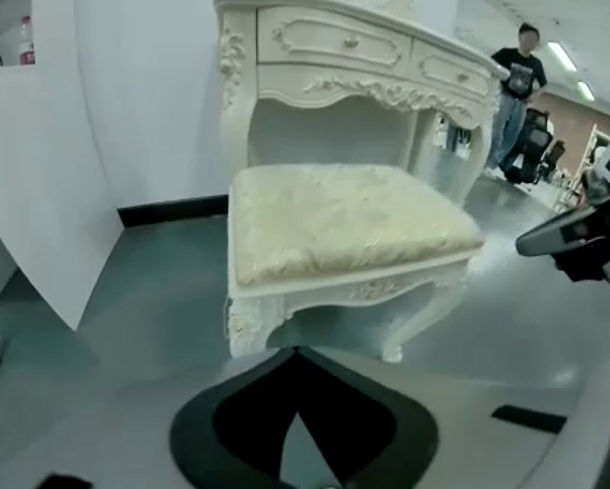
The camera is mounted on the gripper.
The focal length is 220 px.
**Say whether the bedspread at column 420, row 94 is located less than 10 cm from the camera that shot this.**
I can't spot any bedspread.

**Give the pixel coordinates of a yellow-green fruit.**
I can't find the yellow-green fruit in this picture.

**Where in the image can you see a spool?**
I can't find the spool in this picture.

